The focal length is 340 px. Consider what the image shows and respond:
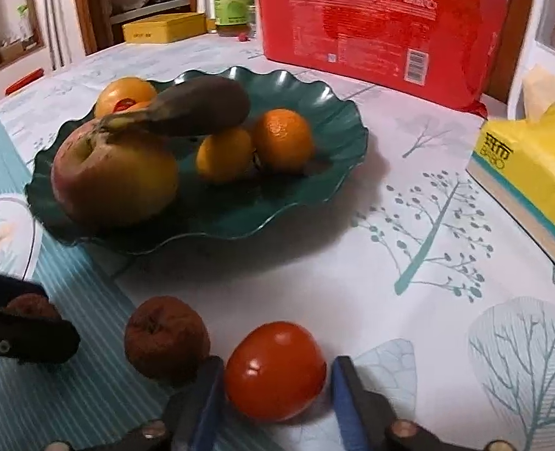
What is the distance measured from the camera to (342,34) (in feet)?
1.093

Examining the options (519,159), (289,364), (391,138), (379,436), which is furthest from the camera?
(391,138)

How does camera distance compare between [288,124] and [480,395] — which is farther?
[288,124]

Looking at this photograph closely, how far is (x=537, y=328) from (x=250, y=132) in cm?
19.6

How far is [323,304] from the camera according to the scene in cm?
14.5

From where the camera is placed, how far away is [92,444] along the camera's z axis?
95mm

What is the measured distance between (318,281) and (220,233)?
0.050 meters

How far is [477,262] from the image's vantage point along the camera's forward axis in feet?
0.534

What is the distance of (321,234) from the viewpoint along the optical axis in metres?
0.177

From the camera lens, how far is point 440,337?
131 millimetres

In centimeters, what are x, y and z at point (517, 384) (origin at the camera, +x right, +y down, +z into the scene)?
(11.0, 6.7, 11.0)

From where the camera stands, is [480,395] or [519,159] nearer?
[480,395]

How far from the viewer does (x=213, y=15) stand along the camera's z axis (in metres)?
0.580

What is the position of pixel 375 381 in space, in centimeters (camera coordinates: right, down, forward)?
(3.9, 6.0, 11.8)

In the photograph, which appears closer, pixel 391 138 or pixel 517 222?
pixel 517 222

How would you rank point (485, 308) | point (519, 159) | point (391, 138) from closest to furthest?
point (485, 308), point (519, 159), point (391, 138)

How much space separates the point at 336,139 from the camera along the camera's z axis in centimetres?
22.1

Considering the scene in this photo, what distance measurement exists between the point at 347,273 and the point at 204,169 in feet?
0.318

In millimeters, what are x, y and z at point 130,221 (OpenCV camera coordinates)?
(-71, -4, 152)

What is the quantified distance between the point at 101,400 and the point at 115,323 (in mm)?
38

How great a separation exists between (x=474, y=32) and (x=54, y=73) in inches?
28.46

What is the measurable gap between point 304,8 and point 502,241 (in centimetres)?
32.1

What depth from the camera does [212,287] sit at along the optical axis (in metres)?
0.152
